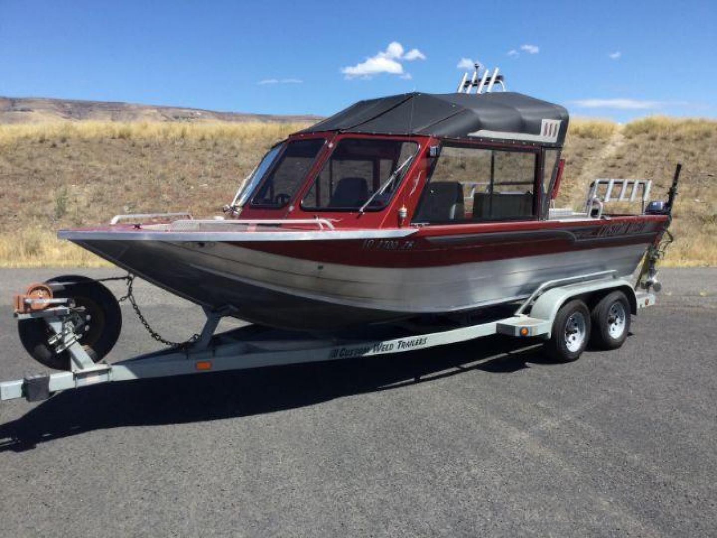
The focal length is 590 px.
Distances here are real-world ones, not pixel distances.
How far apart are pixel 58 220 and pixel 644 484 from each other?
21635 millimetres

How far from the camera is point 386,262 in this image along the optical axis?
15.7ft

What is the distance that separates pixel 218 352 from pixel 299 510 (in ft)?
5.68

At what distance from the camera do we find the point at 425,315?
548 centimetres

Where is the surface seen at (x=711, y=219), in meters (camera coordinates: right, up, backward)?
(11.04, 1.55, -18.61)

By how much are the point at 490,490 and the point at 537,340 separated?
350 cm

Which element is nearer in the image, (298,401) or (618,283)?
(298,401)

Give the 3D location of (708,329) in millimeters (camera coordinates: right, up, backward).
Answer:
(4271, -739, -7262)

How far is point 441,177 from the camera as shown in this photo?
5.20 m

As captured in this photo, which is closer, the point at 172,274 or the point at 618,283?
the point at 172,274

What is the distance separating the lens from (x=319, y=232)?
4.26 m

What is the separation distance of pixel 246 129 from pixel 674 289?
24939 mm

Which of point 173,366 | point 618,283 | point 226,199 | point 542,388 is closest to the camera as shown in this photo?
point 173,366

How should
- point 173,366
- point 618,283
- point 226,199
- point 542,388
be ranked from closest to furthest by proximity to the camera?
1. point 173,366
2. point 542,388
3. point 618,283
4. point 226,199

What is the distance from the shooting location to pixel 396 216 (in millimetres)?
4863

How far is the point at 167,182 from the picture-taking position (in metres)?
24.9

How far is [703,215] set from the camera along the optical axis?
1897cm

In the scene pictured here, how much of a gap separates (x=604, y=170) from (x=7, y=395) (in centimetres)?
2544

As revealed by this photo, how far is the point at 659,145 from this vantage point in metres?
27.2

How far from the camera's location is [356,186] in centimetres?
514

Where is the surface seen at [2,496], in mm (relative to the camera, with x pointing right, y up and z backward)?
(-2065, -1322, -3451)

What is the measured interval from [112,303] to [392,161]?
2.53 metres

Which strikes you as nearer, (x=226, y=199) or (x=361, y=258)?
(x=361, y=258)
